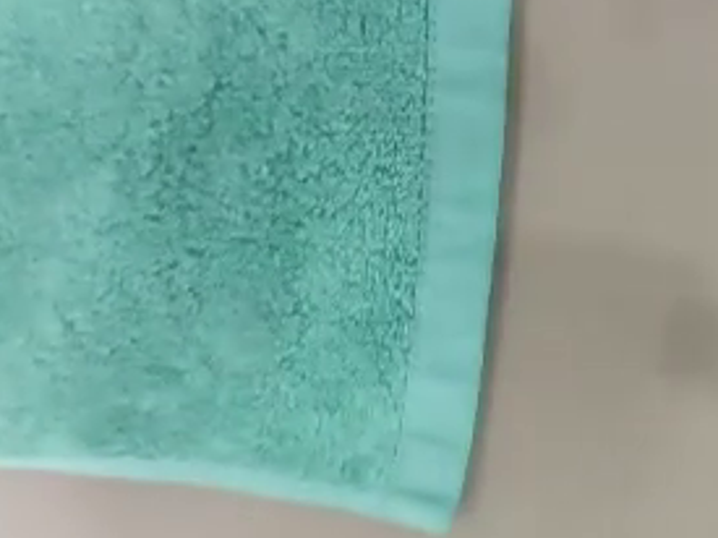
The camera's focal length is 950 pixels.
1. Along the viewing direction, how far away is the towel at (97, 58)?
The range from the camera to the towel at (97, 58) is 8.6 in.
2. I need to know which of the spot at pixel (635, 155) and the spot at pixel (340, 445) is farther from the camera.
From the camera's viewpoint, the farther of the spot at pixel (635, 155) and the spot at pixel (340, 445) is the spot at pixel (340, 445).
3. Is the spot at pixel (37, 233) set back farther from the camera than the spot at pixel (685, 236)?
Yes
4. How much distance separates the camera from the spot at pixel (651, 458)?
In camera coordinates, the spot at pixel (651, 458) has a depth of 8.5 in.
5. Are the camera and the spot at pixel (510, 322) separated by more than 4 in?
Yes
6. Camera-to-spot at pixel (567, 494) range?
The spot at pixel (567, 494) appears at a camera distance of 8.8 in.
